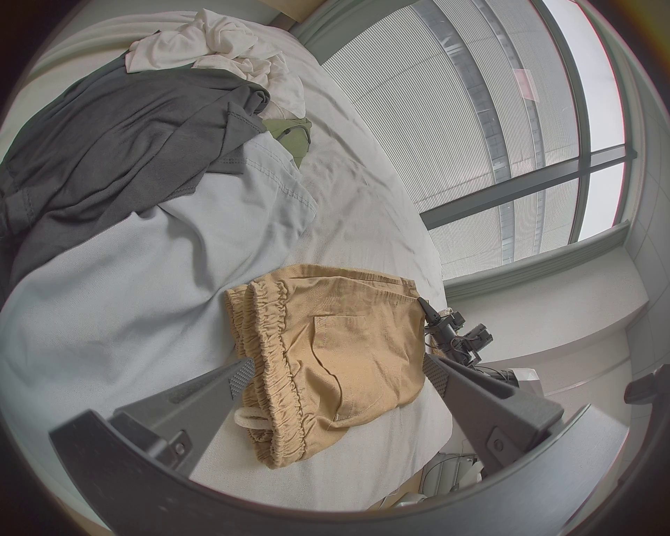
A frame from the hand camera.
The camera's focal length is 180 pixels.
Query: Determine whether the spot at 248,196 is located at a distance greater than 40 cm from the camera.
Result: nope
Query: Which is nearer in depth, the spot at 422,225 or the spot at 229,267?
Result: the spot at 229,267
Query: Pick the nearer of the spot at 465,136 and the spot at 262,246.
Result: the spot at 262,246
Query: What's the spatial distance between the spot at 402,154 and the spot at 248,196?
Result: 127.8 cm
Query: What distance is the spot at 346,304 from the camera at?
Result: 21.9 cm
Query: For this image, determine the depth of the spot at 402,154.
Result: 106.8 cm
